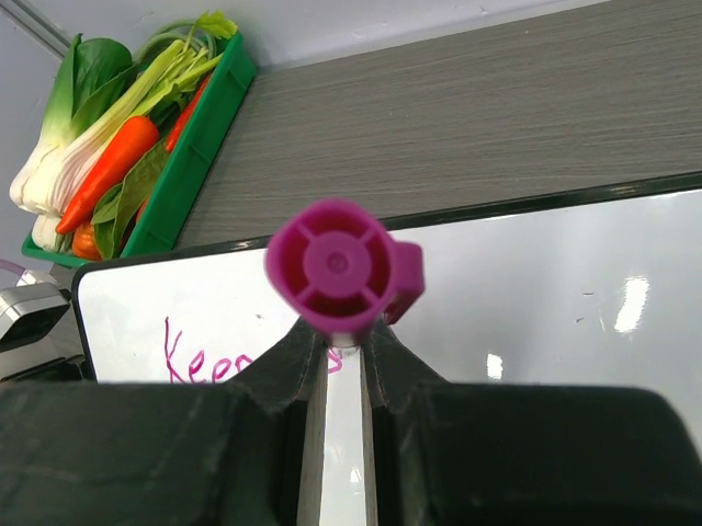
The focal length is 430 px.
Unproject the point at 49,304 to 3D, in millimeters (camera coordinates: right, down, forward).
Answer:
(-207, 28, 291)

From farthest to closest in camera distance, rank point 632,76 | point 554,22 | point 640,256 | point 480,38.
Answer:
1. point 480,38
2. point 554,22
3. point 632,76
4. point 640,256

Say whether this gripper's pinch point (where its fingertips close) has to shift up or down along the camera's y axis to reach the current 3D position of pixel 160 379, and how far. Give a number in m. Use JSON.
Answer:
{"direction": "down", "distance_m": 0.054}

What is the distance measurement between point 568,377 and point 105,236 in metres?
0.516

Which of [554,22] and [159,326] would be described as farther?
[554,22]

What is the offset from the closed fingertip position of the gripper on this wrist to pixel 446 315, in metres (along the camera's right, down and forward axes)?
(0.042, 0.004, 0.027)

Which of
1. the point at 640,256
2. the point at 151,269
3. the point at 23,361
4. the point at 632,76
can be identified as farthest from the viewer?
the point at 632,76

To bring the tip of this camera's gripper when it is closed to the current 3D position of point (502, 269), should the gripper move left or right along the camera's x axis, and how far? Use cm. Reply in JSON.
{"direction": "right", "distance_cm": 6.0}

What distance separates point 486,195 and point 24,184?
0.533 metres

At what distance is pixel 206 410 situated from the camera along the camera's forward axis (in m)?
0.033

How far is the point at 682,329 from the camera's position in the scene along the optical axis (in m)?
0.140

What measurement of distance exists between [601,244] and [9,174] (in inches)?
31.68

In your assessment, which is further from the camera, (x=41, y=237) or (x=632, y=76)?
(x=41, y=237)

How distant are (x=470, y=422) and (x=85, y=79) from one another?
633mm

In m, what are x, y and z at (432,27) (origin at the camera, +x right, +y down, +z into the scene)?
(0.098, -0.287, 0.521)

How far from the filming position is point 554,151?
0.367 metres

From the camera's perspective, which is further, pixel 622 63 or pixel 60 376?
pixel 622 63

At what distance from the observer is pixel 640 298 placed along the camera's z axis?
14.4 centimetres

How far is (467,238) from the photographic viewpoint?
0.544 feet

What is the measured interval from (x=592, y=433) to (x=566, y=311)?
0.137 metres

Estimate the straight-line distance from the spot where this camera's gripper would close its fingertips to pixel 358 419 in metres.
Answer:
0.079

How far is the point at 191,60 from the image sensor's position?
57.6 cm

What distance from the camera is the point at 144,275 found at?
9.95 inches

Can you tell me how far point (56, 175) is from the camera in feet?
1.631

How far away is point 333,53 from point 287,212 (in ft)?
0.847

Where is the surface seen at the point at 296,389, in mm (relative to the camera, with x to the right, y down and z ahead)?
(-10, 23, 76)

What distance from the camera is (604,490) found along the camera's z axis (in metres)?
0.030
